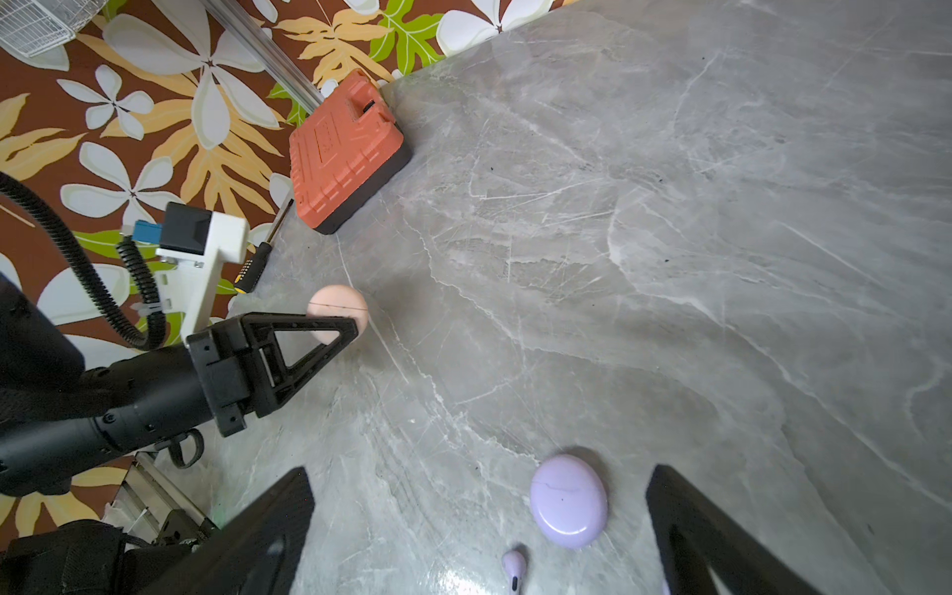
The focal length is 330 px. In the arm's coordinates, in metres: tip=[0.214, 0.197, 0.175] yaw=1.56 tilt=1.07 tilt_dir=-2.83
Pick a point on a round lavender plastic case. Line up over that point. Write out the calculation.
Round lavender plastic case: pixel (566, 492)
Spot straight below the gripper: (594, 497)
Error right in the picture: about -0.017 m
Error up in the picture: about 0.003 m
Picture right, in the arm's axes = (cos(yaw), sin(yaw)) = (cos(1.56), sin(1.56)) = (0.011, 1.000)
Picture up, in the arm's axes = (-sin(yaw), cos(yaw)) = (-1.000, 0.011)
Move = error right * picture right + error up * picture up = -0.017 * (0.011, 1.000) + 0.003 * (-1.000, 0.011) = (-0.003, -0.017) m
New position = tip + move = (0.214, 0.197) + (-0.003, -0.017) = (0.211, 0.180) m
Length of the move = sqrt((-0.003)^2 + (-0.017)^2) = 0.017 m
Lined up to begin with (within 0.02 m)? 0.017 < 0.02, so yes
